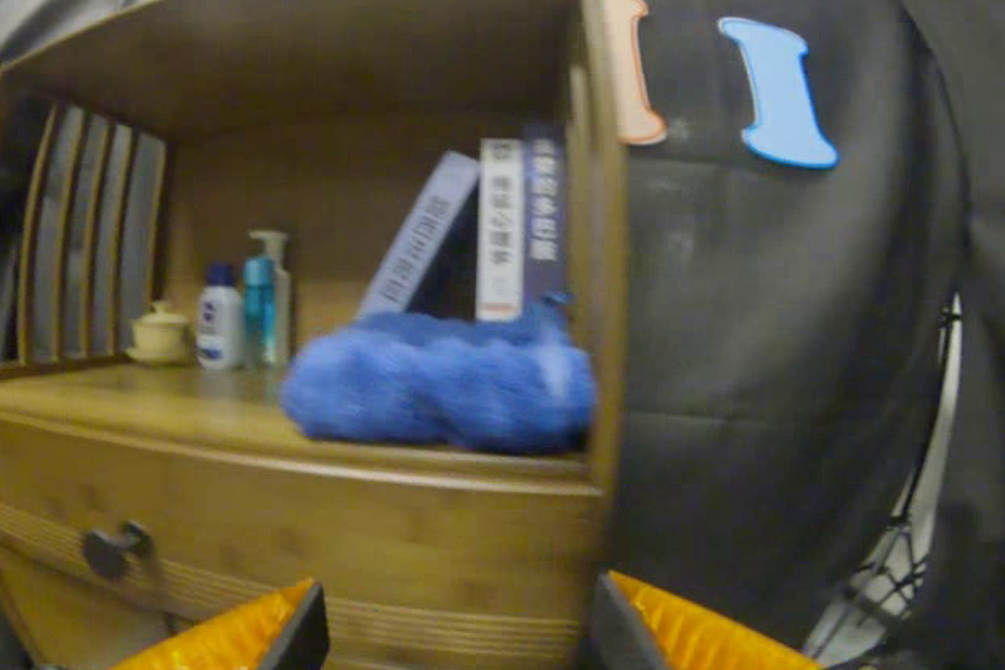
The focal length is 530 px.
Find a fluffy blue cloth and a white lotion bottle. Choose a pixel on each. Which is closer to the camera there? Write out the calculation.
Fluffy blue cloth: at (411, 379), depth: about 26.3 cm
White lotion bottle: at (268, 238), depth: about 59.2 cm
Compare the depths: 26.3 < 59.2
Closer to the camera: fluffy blue cloth
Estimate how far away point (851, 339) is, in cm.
60.4
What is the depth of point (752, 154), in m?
0.582
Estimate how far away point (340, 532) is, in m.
0.265
